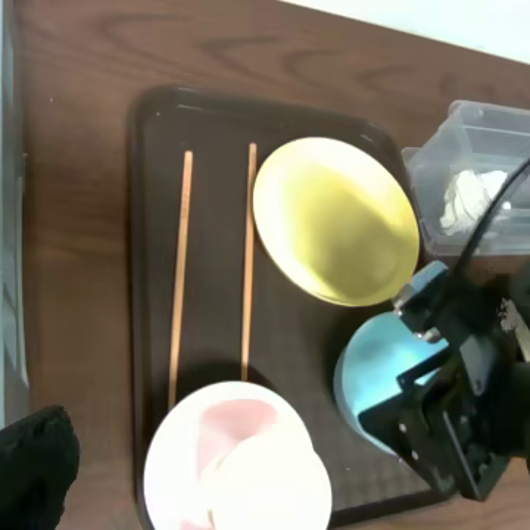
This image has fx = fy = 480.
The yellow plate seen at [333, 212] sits 40.9 cm from the gripper's fingertips.
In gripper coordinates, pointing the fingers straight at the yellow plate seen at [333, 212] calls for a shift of 3.5 cm right and 9.6 cm down.
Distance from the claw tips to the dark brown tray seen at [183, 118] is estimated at 42.1 cm.
